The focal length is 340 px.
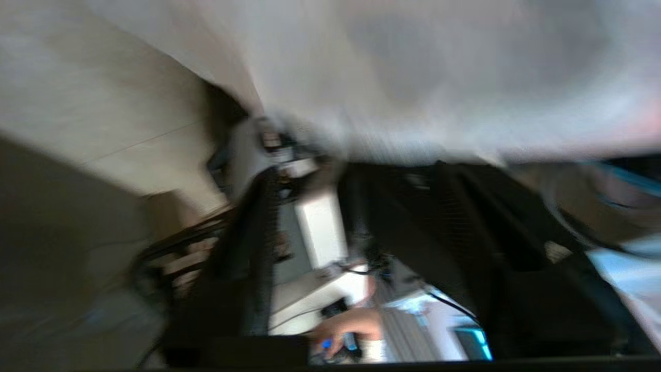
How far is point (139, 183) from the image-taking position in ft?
3.209

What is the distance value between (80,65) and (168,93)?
0.170m

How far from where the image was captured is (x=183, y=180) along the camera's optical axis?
1063 millimetres

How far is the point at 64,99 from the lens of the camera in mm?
658

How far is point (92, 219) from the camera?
0.812 m

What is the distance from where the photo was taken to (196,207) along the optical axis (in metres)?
1.233

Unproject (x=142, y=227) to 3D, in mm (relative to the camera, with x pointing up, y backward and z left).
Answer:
(-109, -980, 542)

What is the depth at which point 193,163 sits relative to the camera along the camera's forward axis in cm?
101.8

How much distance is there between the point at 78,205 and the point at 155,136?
238 millimetres

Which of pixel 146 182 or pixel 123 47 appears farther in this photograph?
pixel 146 182

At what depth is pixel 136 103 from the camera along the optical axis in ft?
2.428

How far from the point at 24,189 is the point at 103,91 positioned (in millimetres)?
248

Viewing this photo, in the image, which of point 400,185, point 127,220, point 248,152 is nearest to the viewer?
point 400,185

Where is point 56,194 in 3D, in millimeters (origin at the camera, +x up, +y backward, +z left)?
(-11, -739, 600)

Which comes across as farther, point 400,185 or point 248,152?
point 248,152

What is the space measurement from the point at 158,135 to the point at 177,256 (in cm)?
51.8

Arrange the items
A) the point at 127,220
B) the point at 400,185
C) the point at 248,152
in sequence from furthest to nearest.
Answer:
the point at 127,220
the point at 248,152
the point at 400,185

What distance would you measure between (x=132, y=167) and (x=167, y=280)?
59.3cm

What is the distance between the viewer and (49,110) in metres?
0.662

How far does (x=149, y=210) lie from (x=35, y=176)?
0.362m

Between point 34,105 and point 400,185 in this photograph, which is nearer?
point 400,185

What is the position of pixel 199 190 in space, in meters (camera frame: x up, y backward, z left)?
(-0.004, -1.155, 0.444)

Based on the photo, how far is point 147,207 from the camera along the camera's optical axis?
3.457 ft
